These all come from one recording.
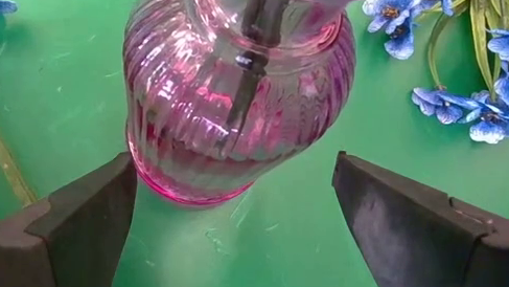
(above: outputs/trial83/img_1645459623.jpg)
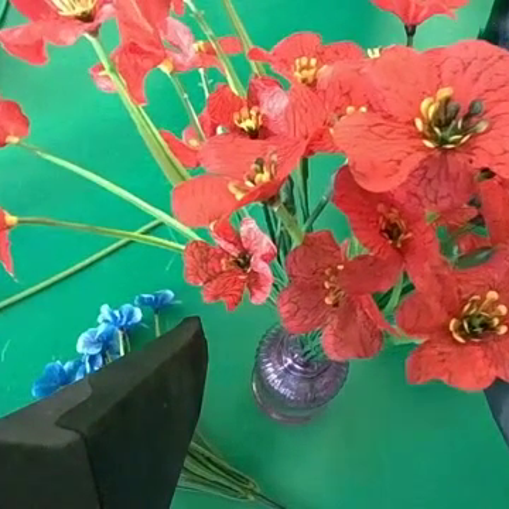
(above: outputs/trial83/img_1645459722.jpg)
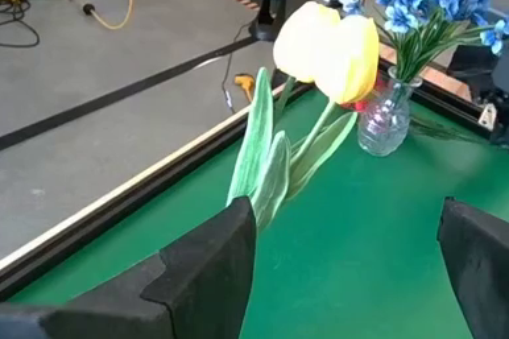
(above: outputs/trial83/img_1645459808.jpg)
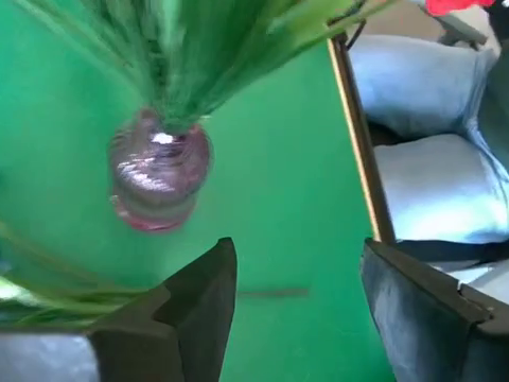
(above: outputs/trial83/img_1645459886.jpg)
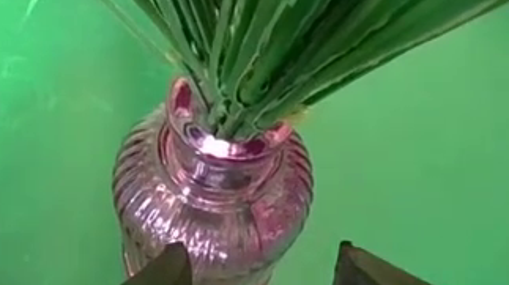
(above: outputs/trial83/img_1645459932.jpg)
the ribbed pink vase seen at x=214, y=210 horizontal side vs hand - left
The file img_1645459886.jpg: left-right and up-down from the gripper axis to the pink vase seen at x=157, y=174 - left: 7.3 cm and up: 0.1 cm
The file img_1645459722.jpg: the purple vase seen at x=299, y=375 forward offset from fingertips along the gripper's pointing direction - 13.4 cm
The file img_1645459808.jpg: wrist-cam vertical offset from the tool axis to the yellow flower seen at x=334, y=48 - up: 2.5 cm
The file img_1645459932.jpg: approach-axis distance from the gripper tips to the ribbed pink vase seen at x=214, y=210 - 2.8 cm
